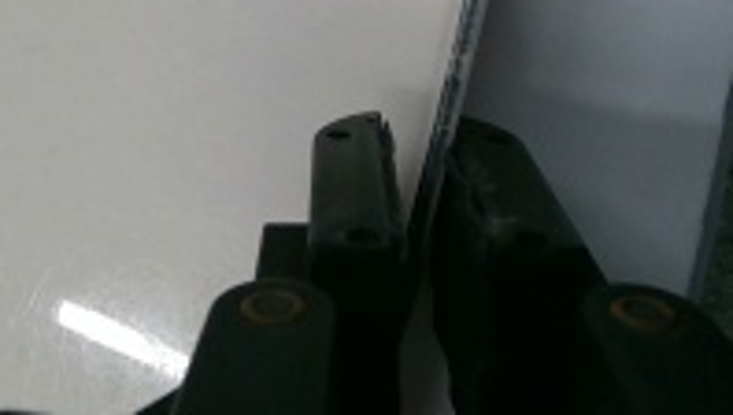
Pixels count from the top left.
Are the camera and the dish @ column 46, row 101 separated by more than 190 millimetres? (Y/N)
N
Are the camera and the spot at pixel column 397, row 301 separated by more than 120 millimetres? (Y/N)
N
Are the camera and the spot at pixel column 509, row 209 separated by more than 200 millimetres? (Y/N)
N
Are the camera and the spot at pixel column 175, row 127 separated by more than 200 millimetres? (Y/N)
N
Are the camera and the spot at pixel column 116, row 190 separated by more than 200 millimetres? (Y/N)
N
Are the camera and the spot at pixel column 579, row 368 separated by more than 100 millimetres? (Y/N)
N
